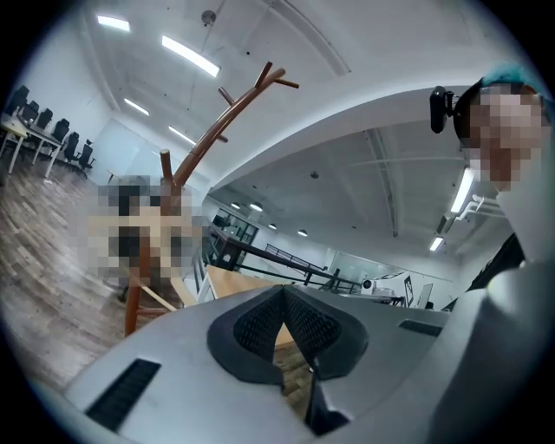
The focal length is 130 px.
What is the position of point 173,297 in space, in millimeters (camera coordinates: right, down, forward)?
(-1273, 913, 1193)

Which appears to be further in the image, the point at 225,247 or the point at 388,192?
the point at 388,192

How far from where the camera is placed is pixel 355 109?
2.159ft

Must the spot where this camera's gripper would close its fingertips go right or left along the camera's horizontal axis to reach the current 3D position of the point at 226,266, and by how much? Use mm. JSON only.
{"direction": "left", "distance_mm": 548}

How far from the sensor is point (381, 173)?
2.290 meters

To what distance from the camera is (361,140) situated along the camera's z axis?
191.8 cm

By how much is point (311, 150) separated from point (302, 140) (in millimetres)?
1788

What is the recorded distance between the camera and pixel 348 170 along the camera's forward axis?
2.701 m

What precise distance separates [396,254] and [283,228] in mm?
5464

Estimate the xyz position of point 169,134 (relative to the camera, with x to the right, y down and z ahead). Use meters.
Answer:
(-4.274, -3.399, 3.674)

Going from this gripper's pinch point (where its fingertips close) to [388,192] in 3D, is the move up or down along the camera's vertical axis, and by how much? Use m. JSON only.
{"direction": "up", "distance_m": 0.755}

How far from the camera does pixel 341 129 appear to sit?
0.865m

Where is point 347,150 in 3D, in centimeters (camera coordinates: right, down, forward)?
(137.5, -142.7, 226.8)

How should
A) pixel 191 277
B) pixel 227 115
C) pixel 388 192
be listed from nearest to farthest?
pixel 227 115 < pixel 191 277 < pixel 388 192

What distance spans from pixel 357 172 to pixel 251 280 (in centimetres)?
301.3

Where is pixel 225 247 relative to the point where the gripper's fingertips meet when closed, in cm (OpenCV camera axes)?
(-52.9, 20.6, 111.8)

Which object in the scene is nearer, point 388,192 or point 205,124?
point 388,192

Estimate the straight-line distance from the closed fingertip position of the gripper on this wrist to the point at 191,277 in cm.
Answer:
217.5

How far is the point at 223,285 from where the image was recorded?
792mm

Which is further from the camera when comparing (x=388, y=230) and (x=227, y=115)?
(x=388, y=230)

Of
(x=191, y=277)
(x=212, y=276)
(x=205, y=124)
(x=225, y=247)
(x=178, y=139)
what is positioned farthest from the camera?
(x=178, y=139)

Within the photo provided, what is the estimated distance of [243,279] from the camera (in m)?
1.058

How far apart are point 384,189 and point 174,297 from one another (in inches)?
172.58

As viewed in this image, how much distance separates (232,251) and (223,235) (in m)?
0.217

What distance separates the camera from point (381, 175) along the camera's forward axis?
231.8 centimetres

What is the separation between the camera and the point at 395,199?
8.800 feet

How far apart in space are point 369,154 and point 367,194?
1.299 m
